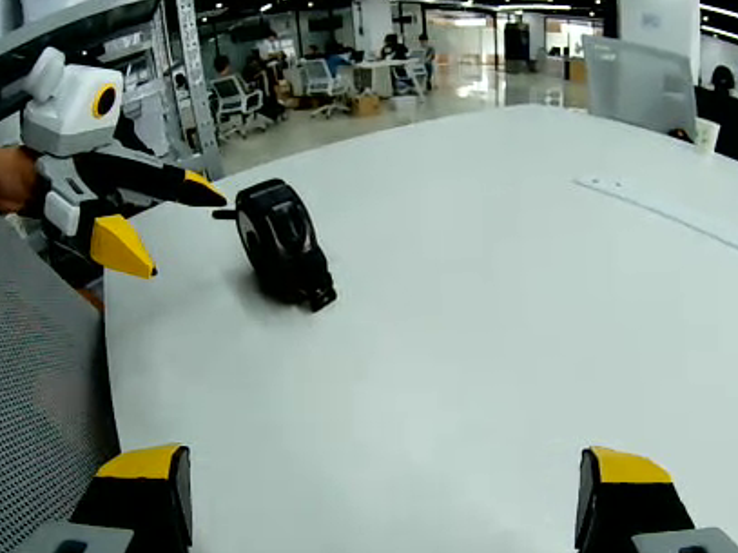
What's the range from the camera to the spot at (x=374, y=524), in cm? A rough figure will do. approx. 15 cm
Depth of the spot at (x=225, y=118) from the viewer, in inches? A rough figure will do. approx. 179 in
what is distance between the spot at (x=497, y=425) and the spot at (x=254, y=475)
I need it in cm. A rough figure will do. approx. 13 cm
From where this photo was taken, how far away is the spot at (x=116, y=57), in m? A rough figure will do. approx. 1.60 m
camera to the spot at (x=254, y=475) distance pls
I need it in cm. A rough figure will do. approx. 18 cm
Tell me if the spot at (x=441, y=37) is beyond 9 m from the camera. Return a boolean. false
